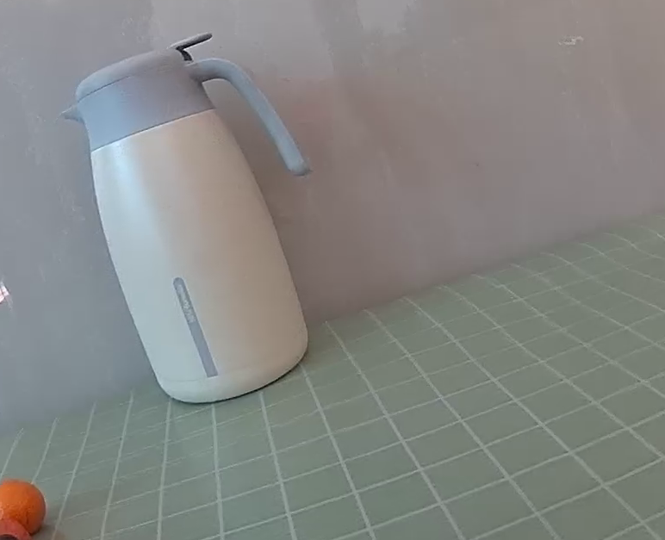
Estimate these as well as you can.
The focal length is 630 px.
Find the depth of the green checked tablecloth at (553, 436). Answer in m.
0.318 meters
How far apart are the jug at (195, 238) and the surface at (266, 219) in real space, point to point (m)?
0.063 meters
What's the z-distance of the jug at (195, 238) from the camera (m)?
0.445 meters
What depth would a depth sensor at the camera report for the surface at (643, 310) (m)?
0.427 meters
Camera-wise, the surface at (266, 219) or the surface at (59, 312), which is closer?
the surface at (266, 219)
Out of the surface at (388, 99) and the surface at (283, 437), which is closer in?
the surface at (283, 437)
